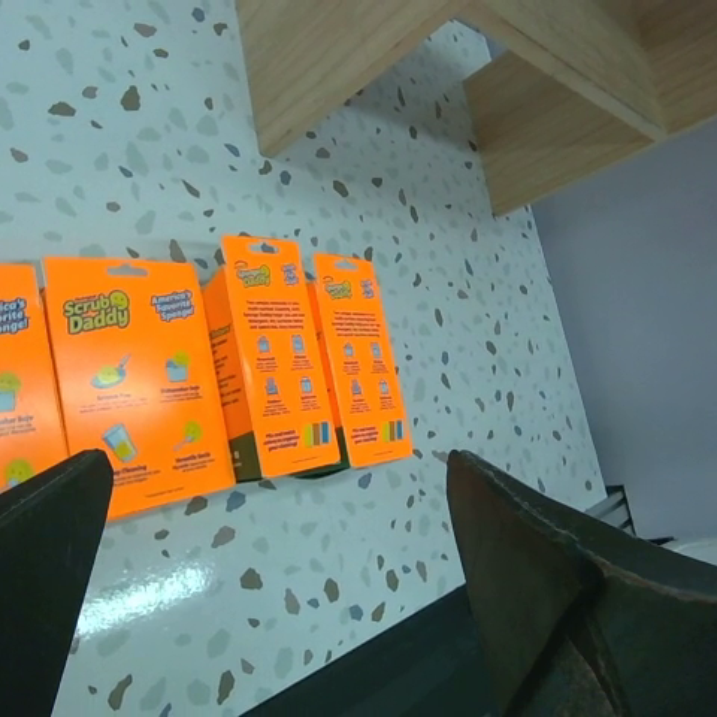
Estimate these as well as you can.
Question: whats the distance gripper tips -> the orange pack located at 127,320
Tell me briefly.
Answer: Around 23.3 centimetres to the orange pack located at 127,320.

